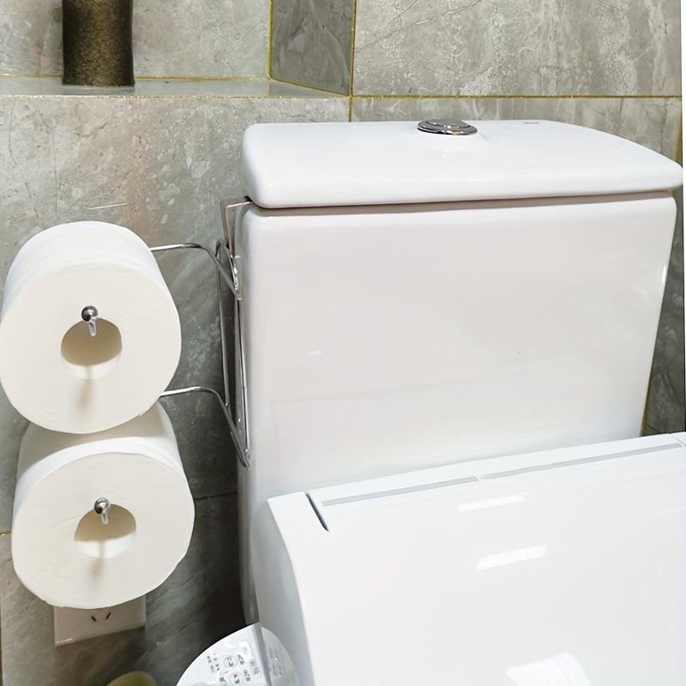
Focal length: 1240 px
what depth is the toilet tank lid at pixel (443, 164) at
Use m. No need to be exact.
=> 0.98 m
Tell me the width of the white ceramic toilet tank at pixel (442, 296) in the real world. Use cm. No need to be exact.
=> 36 cm
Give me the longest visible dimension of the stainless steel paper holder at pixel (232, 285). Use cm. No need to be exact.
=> 22 cm
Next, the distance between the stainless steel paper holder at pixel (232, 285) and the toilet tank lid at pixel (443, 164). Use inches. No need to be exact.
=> 8 in
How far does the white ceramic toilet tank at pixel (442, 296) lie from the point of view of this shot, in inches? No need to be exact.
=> 39 in
